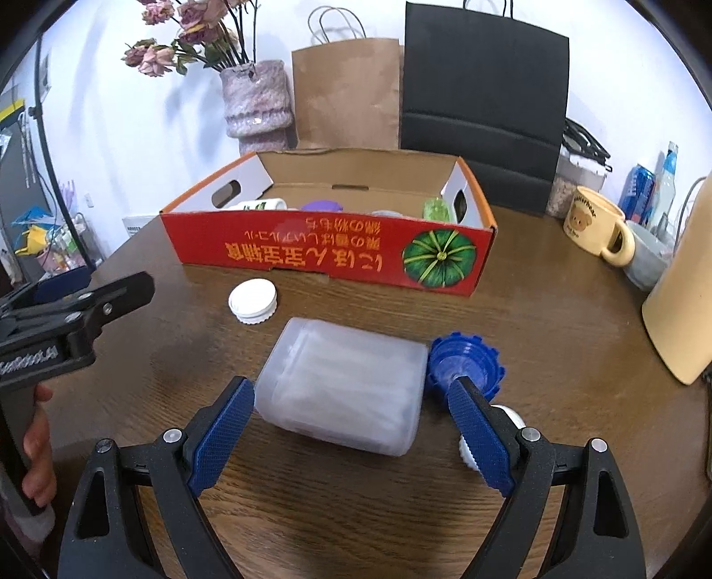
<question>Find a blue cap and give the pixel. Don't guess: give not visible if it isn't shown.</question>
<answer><467, 361></answer>
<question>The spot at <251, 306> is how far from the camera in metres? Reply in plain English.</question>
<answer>The estimated depth of the spot at <251, 306> from the camera is 0.206m.</answer>
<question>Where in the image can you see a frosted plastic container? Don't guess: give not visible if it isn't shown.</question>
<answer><343, 383></answer>
